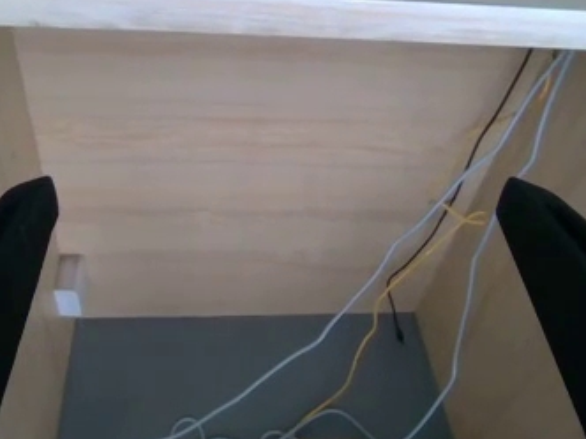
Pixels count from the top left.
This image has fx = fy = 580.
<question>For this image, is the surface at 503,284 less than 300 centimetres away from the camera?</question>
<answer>yes</answer>
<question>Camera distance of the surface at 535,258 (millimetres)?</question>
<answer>I'd say 121 millimetres.</answer>
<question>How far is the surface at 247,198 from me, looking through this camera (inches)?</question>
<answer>The surface at 247,198 sits about 41.6 inches away.</answer>
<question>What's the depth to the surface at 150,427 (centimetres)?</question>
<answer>It's roughly 113.6 centimetres from the lens.</answer>
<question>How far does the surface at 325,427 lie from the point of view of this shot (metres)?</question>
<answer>Its depth is about 1.193 metres.</answer>
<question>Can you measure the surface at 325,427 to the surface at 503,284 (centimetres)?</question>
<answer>~45.1 centimetres</answer>
